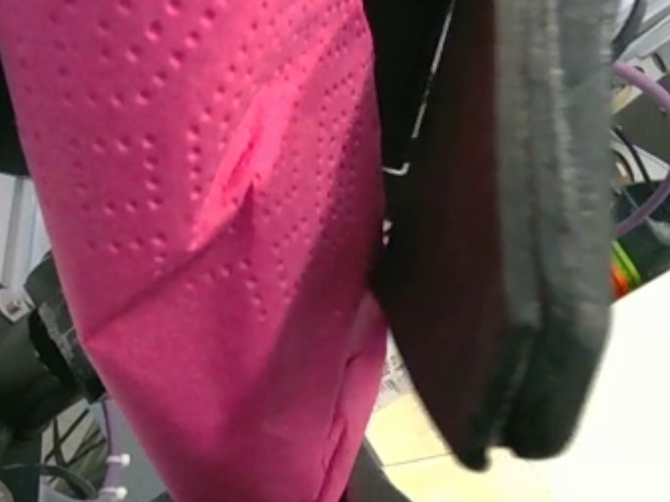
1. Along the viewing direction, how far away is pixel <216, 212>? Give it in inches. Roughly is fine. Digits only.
3
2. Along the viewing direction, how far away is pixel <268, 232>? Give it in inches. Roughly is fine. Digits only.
3
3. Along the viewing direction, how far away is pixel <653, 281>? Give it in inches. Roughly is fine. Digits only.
105
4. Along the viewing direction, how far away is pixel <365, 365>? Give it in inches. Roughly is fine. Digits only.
4
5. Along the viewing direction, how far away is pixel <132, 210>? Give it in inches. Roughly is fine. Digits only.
3
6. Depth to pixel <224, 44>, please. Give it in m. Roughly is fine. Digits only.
0.06
